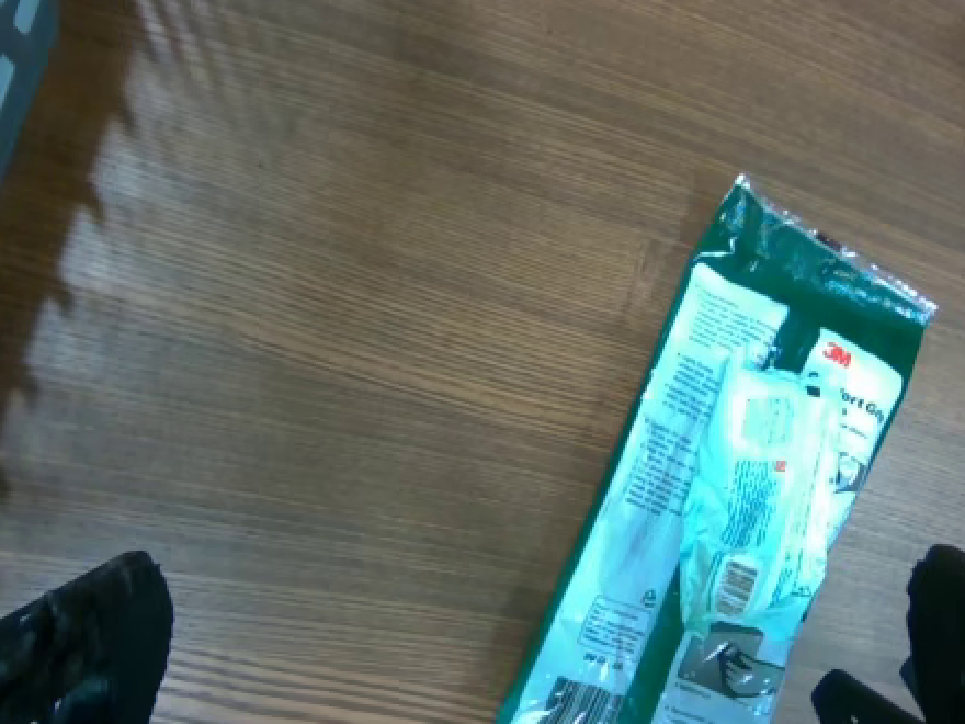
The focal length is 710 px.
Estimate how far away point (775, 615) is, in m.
0.324
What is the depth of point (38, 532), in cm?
26.7
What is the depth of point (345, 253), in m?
0.297
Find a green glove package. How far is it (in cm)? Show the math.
Location: (716, 492)
Edges: (617, 452), (833, 543)
Apparent span = √((833 - 617)² + (543 - 452)²) = 234 px
True span ≈ 11.0 cm
Depth = focal length · true span / apparent span = 710 · 11.0 / 234 = 33.4 cm
